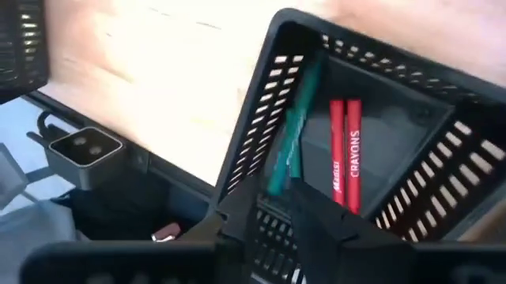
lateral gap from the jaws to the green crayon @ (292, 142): right by 1.7 centimeters
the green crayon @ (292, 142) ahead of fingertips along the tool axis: 6.6 centimeters
